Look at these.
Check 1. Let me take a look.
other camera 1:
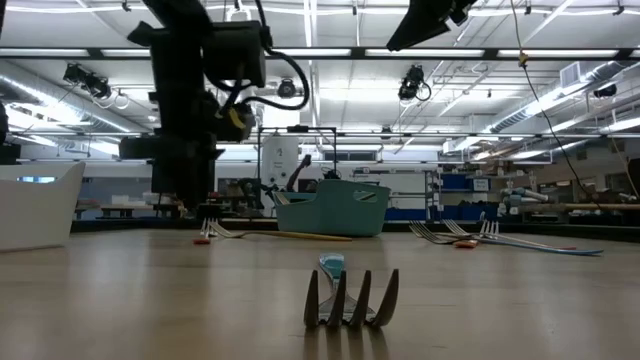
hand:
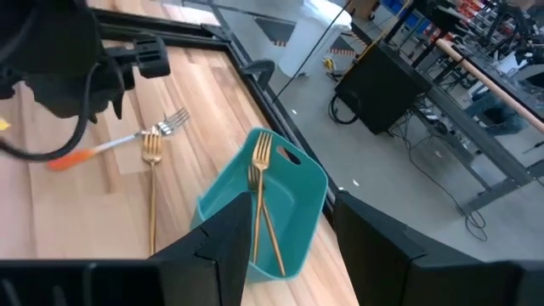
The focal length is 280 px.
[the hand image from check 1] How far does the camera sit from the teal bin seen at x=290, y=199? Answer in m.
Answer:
approx. 0.47 meters
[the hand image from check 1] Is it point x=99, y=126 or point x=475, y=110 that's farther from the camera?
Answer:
point x=475, y=110
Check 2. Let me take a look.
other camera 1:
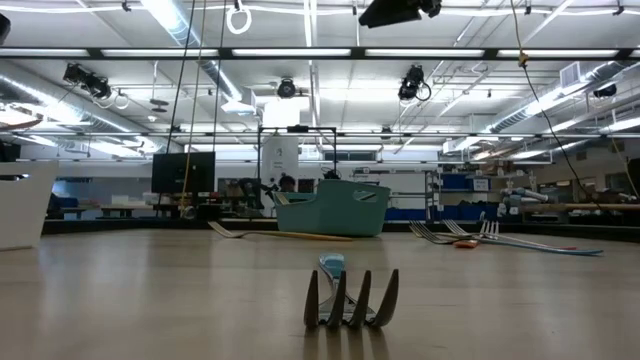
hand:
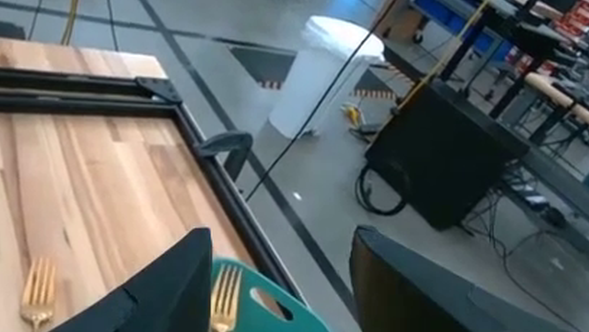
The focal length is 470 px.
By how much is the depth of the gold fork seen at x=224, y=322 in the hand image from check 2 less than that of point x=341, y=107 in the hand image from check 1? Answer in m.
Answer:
2.09 meters
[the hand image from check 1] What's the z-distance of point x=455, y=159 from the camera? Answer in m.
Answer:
approx. 2.97 meters
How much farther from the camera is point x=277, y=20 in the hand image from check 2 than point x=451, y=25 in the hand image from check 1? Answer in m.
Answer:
1.46 meters
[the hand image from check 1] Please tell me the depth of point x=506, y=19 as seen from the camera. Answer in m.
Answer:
approx. 2.48 meters
